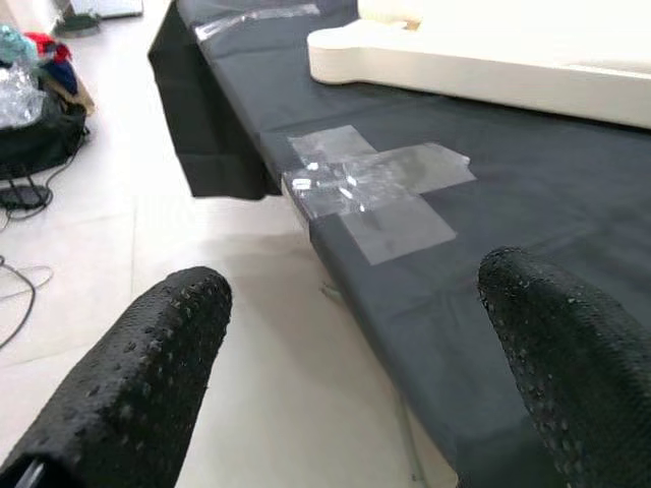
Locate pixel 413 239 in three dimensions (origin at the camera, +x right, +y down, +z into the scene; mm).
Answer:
(47, -1, 226)

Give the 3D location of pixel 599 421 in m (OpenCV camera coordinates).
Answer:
(0.041, 0.027, 0.063)

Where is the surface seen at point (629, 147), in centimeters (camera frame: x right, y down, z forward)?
(20.9, -6.5, 28.6)

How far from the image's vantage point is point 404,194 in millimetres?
257

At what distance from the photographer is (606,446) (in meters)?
0.062

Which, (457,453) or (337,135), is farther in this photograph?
(337,135)

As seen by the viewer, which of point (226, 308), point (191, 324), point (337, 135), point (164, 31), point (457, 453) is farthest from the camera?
point (164, 31)

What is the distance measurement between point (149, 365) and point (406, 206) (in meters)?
0.204

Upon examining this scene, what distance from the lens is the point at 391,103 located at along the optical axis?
0.359 m

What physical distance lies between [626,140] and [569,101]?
1.89 inches

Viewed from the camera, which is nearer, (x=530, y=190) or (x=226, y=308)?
(x=226, y=308)

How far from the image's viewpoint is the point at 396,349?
0.174 m

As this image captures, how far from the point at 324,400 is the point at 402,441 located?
0.169 metres

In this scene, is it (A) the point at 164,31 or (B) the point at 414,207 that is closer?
(B) the point at 414,207

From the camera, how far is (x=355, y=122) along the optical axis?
333 mm

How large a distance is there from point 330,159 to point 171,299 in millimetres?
228

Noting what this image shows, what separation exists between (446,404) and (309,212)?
0.134 m

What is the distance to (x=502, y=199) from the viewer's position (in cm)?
24.9

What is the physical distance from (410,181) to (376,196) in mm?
28

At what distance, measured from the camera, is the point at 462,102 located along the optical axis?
353mm

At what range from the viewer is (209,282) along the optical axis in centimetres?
9.1

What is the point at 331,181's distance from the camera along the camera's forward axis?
272 mm

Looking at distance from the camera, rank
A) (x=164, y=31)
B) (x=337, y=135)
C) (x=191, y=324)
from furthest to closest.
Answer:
1. (x=164, y=31)
2. (x=337, y=135)
3. (x=191, y=324)
